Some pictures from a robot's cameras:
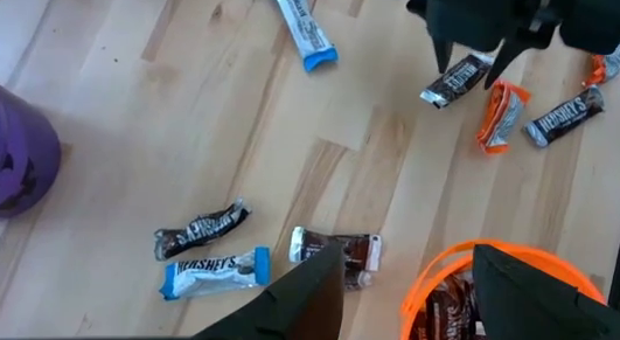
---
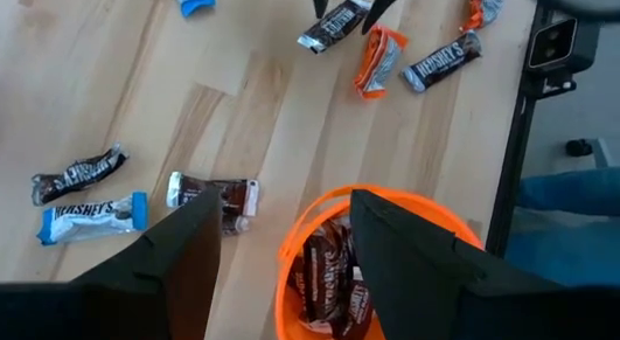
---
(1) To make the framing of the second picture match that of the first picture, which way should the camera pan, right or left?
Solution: Left
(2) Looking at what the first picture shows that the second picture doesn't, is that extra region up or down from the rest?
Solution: Up
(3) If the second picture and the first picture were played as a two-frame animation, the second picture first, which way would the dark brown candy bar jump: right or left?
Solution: Right
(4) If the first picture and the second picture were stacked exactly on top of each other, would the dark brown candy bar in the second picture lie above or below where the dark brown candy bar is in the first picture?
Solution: Above
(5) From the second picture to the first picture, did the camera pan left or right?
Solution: Left
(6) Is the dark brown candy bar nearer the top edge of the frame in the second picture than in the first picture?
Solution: Yes
